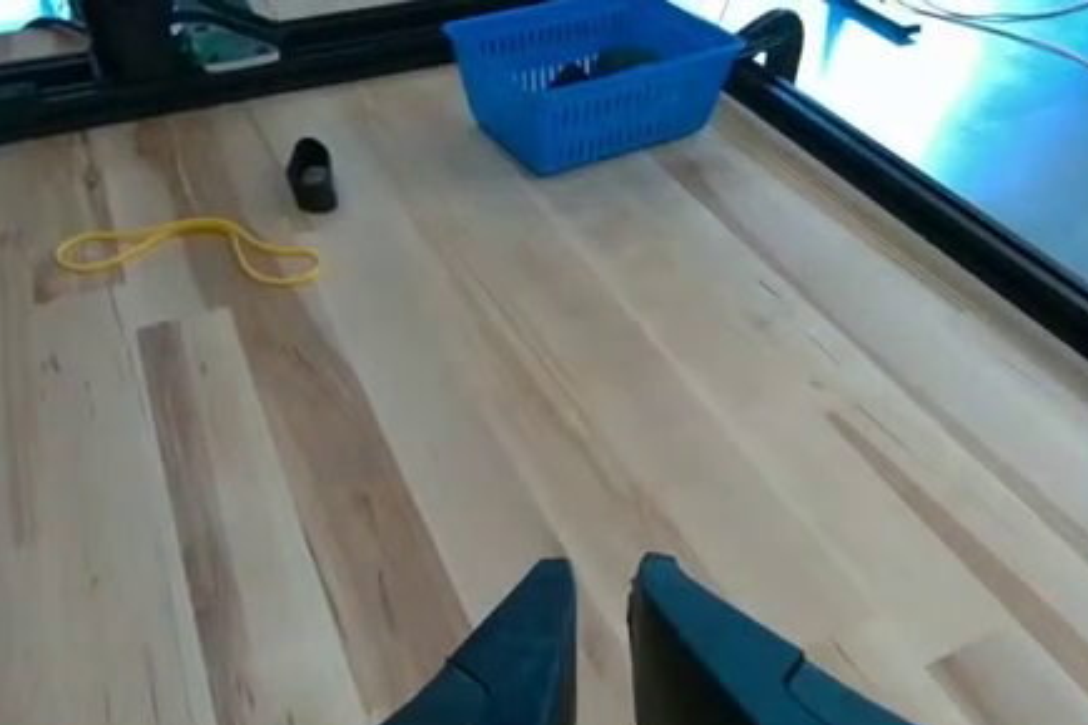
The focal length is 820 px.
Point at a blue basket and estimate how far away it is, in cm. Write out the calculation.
Location: (600, 116)
Opposite edges: (469, 104), (737, 51)
Span in the image = √((737 − 469)² + (104 − 51)²) = 273 px
True span ≈ 16.3 cm
Distance = focal length × true span ÷ span in the image = 820 × 16.3 ÷ 273 = 49.0 cm
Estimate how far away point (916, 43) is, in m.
2.72
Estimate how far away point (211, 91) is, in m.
0.54
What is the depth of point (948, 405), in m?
0.36
